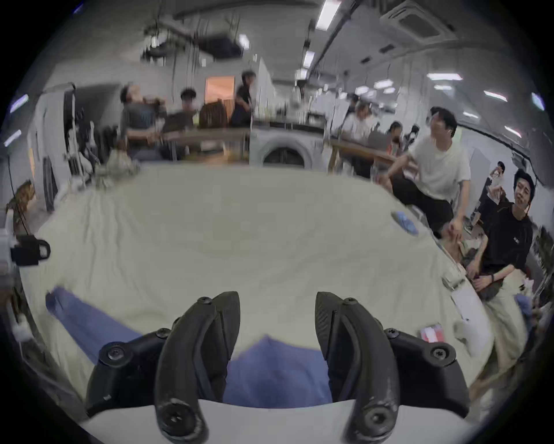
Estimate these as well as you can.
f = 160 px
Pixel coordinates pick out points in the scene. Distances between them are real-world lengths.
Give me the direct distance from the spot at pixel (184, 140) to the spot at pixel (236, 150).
709 mm.
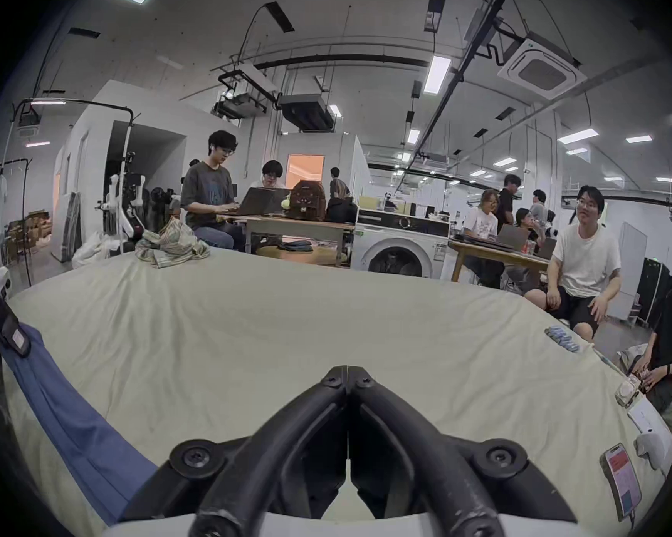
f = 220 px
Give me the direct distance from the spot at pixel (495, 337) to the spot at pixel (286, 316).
522 mm.
